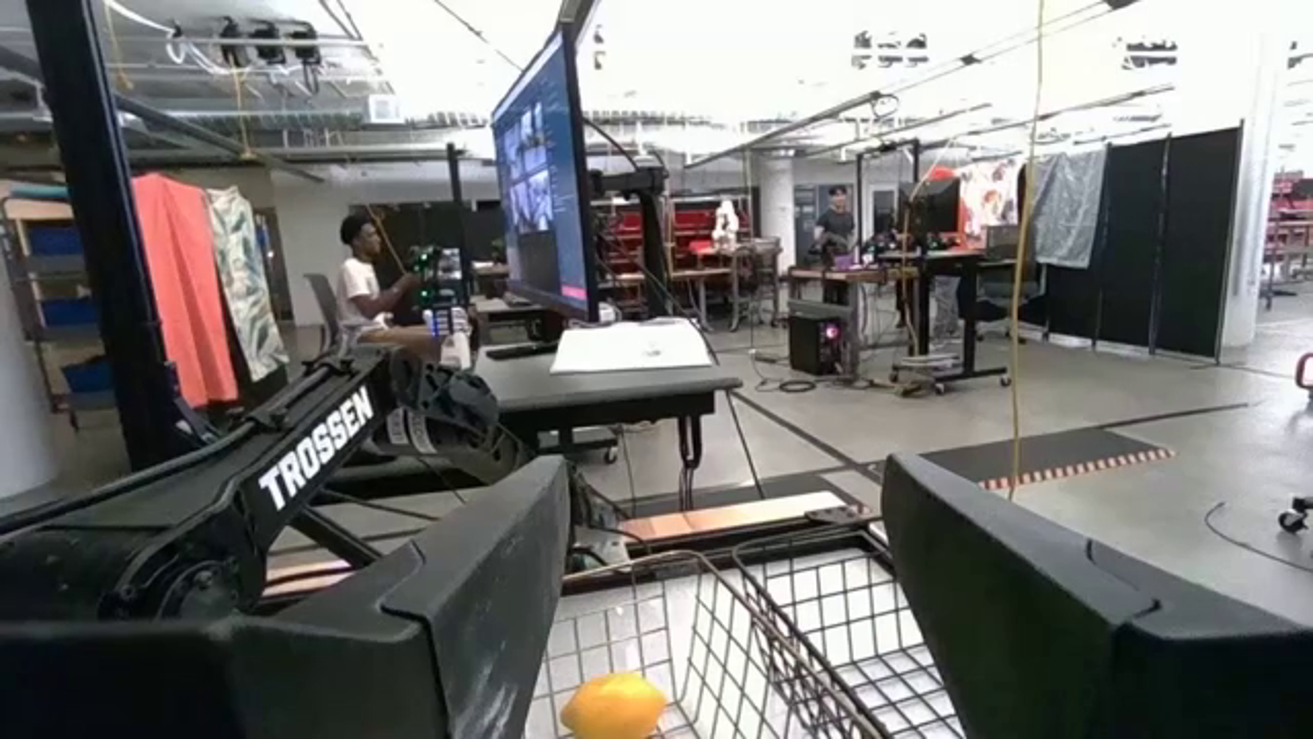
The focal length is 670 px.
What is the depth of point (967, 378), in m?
5.129
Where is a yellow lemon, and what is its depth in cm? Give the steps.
Pixel: (618, 705)
Endpoints: (565, 706), (663, 706)
Size in pixels = 663 − 565 = 98 px
Real size ≈ 7.7 cm
Distance from the camera = focal length × real size ÷ size in pixels = 670 × 7.7 ÷ 98 = 52.6 cm
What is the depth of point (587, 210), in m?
1.003
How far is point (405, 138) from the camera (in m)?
5.646
